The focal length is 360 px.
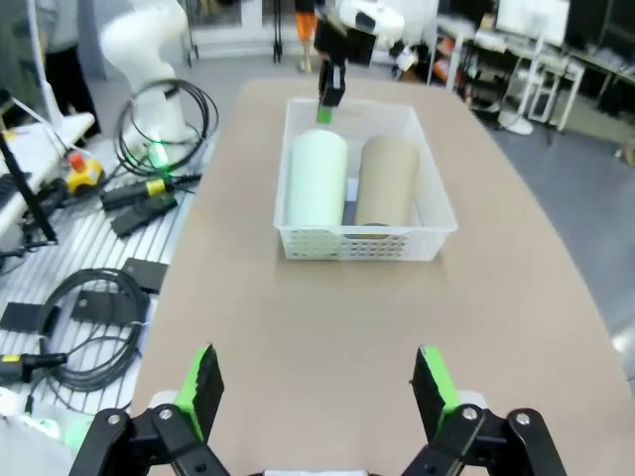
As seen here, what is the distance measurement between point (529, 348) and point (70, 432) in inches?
24.86

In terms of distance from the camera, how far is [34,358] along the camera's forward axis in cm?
43.4

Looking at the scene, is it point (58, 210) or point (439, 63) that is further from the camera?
point (439, 63)

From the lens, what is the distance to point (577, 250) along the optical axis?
68.53 inches

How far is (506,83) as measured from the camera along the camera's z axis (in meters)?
2.487

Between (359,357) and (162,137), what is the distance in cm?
70.5

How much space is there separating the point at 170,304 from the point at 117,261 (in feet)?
1.046

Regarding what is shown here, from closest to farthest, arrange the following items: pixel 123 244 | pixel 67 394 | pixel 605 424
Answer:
pixel 605 424
pixel 67 394
pixel 123 244

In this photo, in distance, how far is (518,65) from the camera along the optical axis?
97.25 inches

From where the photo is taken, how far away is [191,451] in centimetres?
7.6

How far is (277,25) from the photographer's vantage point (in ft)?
10.907

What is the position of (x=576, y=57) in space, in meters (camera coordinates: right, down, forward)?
(3.104, -2.319, 3.080)

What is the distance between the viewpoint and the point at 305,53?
3287 mm

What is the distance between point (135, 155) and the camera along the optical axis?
787 mm

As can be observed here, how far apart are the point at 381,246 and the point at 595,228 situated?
7.479 ft

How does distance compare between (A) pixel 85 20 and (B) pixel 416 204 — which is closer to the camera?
(B) pixel 416 204

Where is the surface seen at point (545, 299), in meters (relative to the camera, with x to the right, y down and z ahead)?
(0.307, 0.068, 0.420)

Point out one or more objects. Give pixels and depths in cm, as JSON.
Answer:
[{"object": "basket", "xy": [366, 244], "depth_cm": 43.2}]
